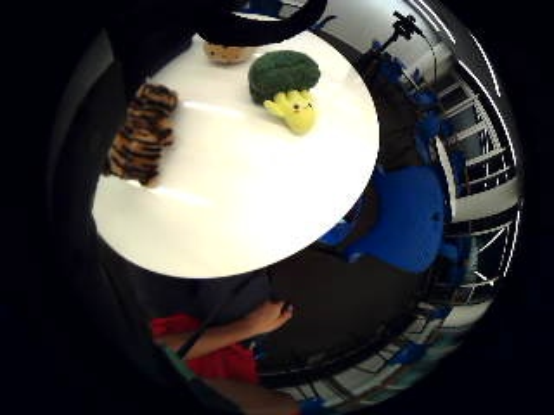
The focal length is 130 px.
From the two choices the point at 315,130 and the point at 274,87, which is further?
the point at 315,130

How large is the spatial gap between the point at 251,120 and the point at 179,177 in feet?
0.539

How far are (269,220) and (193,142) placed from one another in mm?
189

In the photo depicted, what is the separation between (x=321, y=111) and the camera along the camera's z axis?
0.855 feet

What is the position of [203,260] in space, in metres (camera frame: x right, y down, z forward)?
(-0.119, 0.093, 0.170)

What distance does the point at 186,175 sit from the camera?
18.0 cm

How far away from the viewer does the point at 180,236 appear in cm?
16.4

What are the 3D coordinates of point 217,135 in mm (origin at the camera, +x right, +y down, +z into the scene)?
(-113, -113, 201)

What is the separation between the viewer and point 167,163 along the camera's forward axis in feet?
0.571

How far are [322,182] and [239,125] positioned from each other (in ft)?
0.615

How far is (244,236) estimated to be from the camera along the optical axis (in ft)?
0.629

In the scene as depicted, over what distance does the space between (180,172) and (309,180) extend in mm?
221

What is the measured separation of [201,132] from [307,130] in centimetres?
19.4

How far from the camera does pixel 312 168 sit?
236mm

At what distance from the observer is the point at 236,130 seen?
0.210 m

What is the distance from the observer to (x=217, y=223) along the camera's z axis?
7.22 inches

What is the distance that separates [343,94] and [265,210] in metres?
0.401

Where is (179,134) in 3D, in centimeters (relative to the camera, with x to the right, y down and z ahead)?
(-18.8, -12.1, 18.3)

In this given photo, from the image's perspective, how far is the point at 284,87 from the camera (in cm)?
17.4

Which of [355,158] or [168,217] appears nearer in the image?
[168,217]
